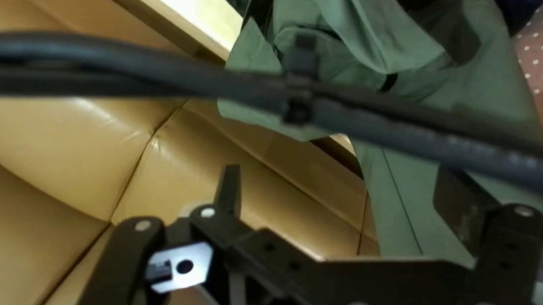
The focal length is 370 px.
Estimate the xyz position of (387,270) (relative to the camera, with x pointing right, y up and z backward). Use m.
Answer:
(0.030, -0.030, -0.094)

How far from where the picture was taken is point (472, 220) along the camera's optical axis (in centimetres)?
13.2

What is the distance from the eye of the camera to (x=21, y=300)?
0.926 metres

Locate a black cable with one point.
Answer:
(190, 75)

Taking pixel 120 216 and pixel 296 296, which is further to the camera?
pixel 120 216

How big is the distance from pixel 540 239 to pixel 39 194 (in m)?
1.236

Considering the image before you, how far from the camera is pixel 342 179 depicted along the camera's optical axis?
1094 mm

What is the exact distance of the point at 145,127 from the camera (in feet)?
2.777

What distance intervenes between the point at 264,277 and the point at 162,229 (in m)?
0.040

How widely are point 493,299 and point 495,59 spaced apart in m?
0.253

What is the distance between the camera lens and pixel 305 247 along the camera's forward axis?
902 millimetres

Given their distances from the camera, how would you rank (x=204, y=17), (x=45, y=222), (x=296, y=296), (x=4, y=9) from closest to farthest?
1. (x=296, y=296)
2. (x=204, y=17)
3. (x=4, y=9)
4. (x=45, y=222)

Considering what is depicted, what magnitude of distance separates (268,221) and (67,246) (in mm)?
575

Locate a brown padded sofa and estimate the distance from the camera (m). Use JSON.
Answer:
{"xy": [70, 162], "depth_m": 0.952}

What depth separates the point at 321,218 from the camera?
95.2 centimetres

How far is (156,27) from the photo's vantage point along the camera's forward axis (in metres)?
1.094

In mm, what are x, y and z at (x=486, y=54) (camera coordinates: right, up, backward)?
(163, 74, -275)

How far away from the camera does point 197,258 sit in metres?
0.115

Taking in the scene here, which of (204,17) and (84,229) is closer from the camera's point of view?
(204,17)
